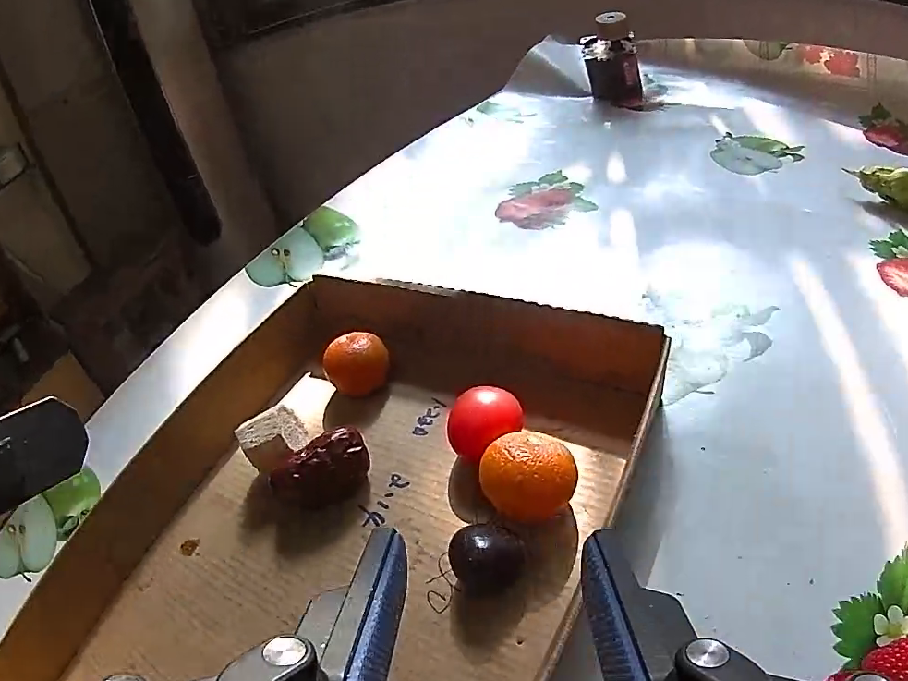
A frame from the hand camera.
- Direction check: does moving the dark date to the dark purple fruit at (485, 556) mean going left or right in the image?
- Right
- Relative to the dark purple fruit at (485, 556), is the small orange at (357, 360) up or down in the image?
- Up
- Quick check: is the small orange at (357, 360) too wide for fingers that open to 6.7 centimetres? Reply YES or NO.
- NO
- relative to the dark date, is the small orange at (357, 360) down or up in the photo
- Up
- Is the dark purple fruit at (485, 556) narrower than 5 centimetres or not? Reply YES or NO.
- YES
